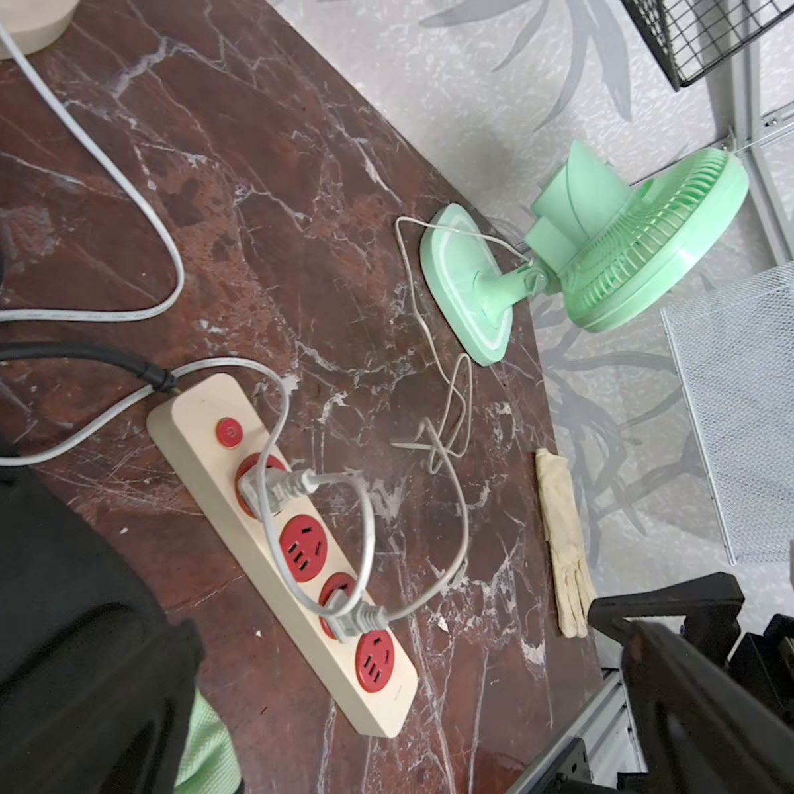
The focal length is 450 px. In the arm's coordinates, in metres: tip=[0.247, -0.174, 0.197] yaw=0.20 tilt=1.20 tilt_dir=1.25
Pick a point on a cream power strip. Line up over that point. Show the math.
Cream power strip: at (208, 431)
Where the gripper would land: (95, 643)
Error right in the image ≈ 0.026 m
Error up in the image ≈ 0.097 m
Image right, in the arm's axes = (cos(yaw), sin(yaw)) = (cos(0.20), sin(0.20)) = (0.980, 0.199)
Image up, in the arm's axes = (-sin(yaw), cos(yaw)) = (-0.199, 0.980)
Move = error right × image right + error up × image up = 0.026 × (0.980, 0.199) + 0.097 × (-0.199, 0.980) = (0.006, 0.100) m
New position = tip + move = (0.247, -0.174) + (0.006, 0.100) = (0.253, -0.074) m
Length of the move = √(0.006² + 0.100²) = 0.100 m
Lined up before moving (within 0.02 m)? 0.100 ≥ 0.02, so no
